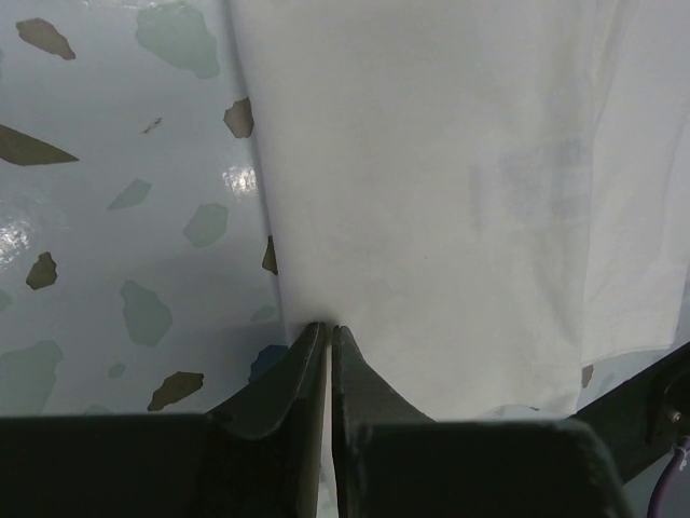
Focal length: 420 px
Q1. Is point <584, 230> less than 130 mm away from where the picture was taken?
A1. no

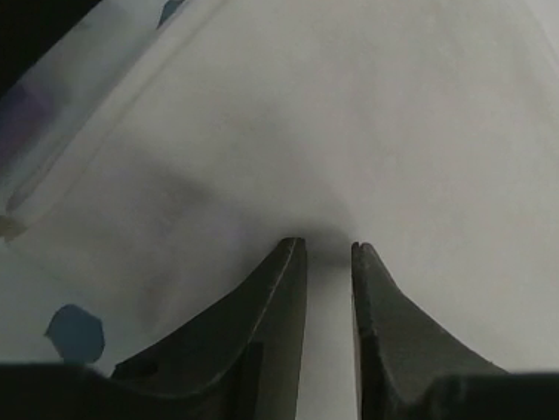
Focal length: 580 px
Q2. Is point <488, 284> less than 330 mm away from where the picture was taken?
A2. yes

